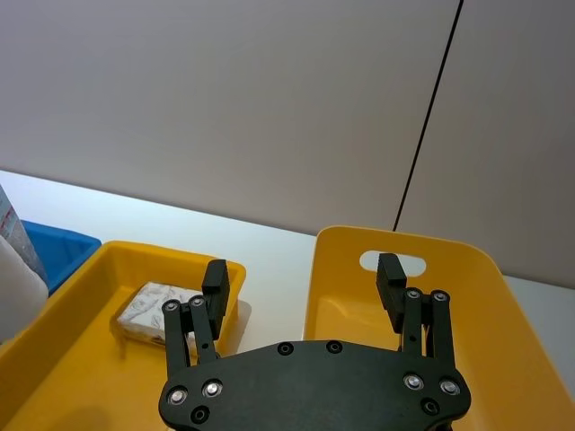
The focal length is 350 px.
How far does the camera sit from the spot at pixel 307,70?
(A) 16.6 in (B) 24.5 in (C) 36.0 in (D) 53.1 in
(A) 16.6 in

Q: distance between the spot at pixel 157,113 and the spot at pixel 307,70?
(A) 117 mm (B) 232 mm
(B) 232 mm

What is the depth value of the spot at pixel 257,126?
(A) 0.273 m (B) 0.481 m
(B) 0.481 m

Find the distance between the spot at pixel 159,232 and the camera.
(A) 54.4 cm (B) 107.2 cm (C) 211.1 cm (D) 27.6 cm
(A) 54.4 cm

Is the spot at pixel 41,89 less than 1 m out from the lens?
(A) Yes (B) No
(A) Yes

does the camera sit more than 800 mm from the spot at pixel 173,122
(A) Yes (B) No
(B) No

